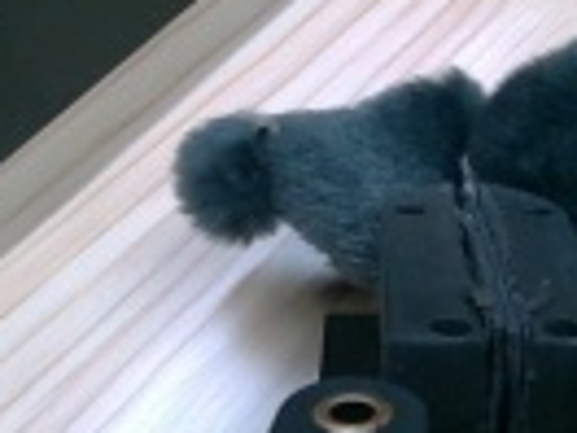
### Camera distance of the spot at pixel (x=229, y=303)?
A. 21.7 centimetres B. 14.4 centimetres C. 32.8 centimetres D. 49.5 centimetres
B. 14.4 centimetres

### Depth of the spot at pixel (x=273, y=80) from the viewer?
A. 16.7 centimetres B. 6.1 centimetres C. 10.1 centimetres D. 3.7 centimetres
A. 16.7 centimetres

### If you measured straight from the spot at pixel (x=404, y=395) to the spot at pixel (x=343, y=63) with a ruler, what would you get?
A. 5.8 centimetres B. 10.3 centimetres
B. 10.3 centimetres

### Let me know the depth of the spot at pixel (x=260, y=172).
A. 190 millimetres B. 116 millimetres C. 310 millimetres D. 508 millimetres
B. 116 millimetres

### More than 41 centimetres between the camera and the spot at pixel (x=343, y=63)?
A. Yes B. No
B. No

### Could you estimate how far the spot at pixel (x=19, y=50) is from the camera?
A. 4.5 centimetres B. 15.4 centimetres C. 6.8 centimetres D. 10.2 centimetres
B. 15.4 centimetres

